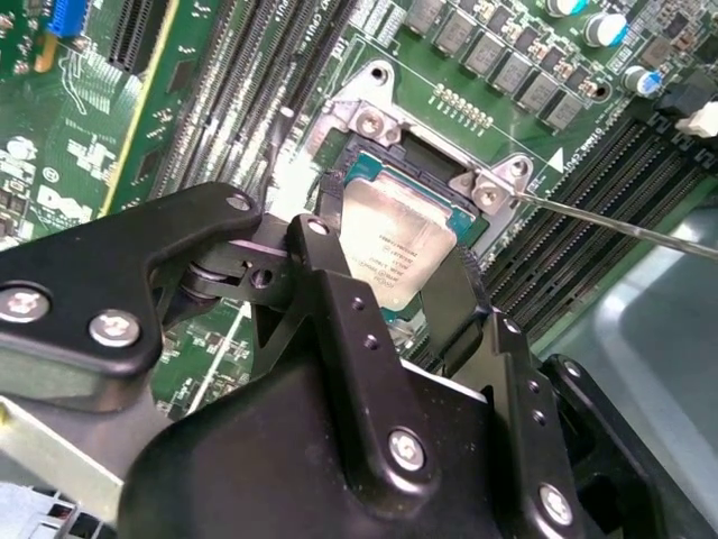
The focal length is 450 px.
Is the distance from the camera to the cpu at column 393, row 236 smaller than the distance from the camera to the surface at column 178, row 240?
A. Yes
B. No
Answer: B.
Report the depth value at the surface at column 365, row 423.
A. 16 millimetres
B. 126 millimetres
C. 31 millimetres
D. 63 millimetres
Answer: D.
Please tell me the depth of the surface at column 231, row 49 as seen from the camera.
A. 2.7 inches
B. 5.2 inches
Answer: B.
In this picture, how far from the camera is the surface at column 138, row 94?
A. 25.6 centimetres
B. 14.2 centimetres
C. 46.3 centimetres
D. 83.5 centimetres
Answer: B.
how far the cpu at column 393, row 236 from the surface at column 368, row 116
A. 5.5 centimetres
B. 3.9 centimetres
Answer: B.
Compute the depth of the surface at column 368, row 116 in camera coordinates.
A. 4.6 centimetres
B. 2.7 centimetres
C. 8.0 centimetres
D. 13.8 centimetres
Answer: D.
